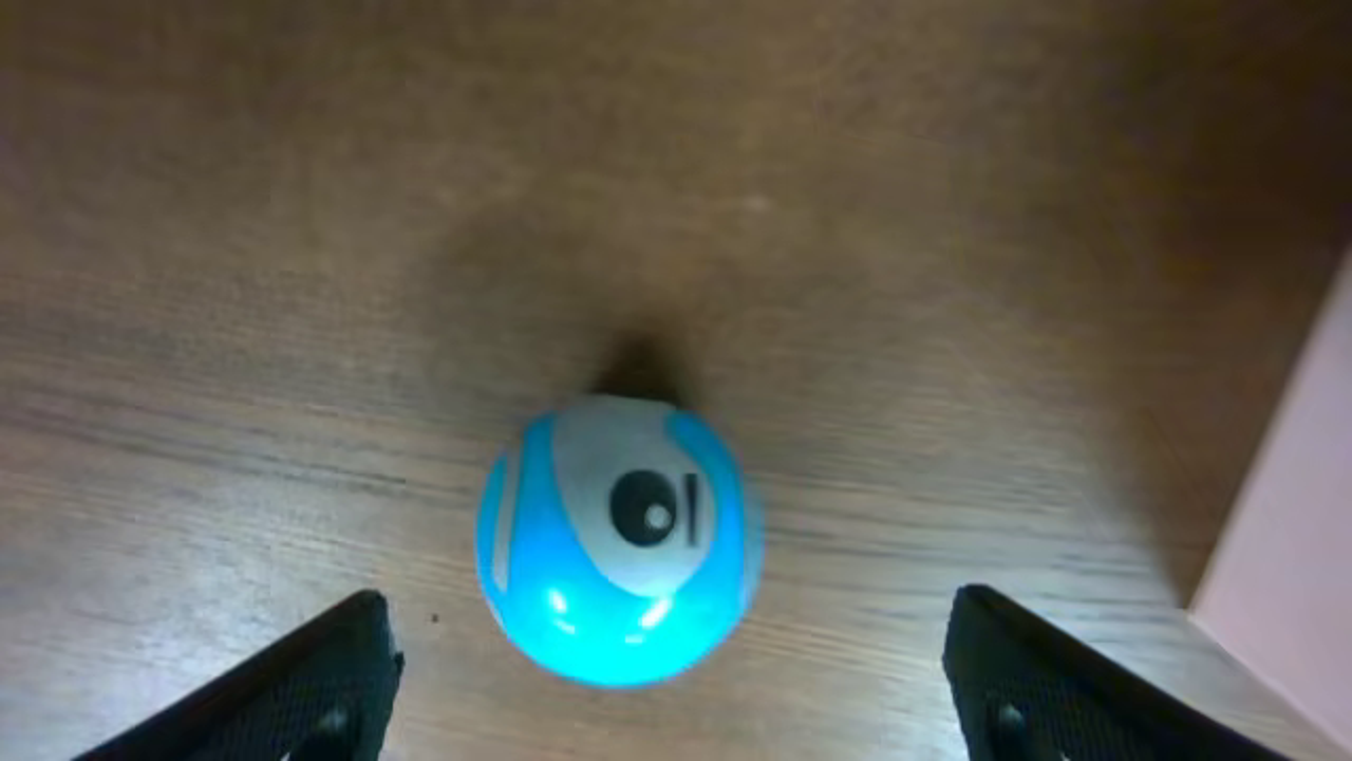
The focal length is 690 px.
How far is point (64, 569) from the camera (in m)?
0.192
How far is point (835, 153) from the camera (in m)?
0.158
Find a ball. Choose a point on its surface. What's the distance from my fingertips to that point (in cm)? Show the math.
Where the fingertips would meet: at (672, 625), depth ≈ 9.5 cm
Ball: at (617, 531), depth ≈ 12.0 cm
Forward = object depth - fingertip depth = 12.0 - 9.5 = 2.5 cm
Right of the fingertips ≈ -1.0 cm
Down from the fingertips ≈ -0.8 cm
Total distance = √(forward² + right² + down²) = √(2.5² + (-1.0)² + (-0.8)²) = 2.8 cm
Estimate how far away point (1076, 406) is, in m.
0.168
